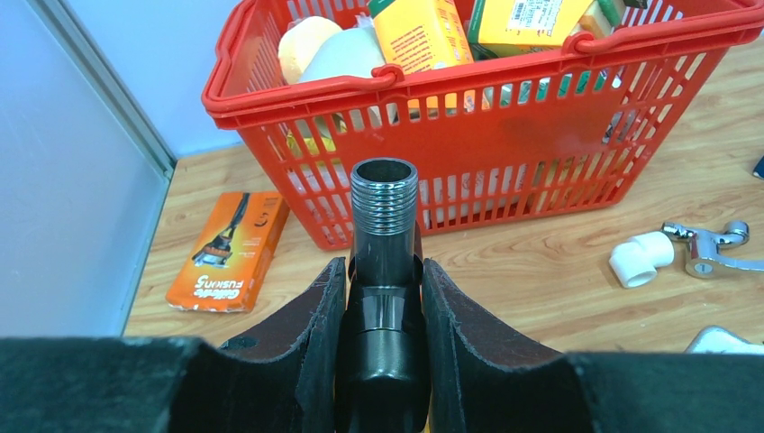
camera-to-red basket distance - 15.2 in
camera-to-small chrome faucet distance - 15.4 in
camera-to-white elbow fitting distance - 15.6 in
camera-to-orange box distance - 18.0 in
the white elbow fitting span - 2.5 in
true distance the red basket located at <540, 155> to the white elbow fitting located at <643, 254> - 5.9 in
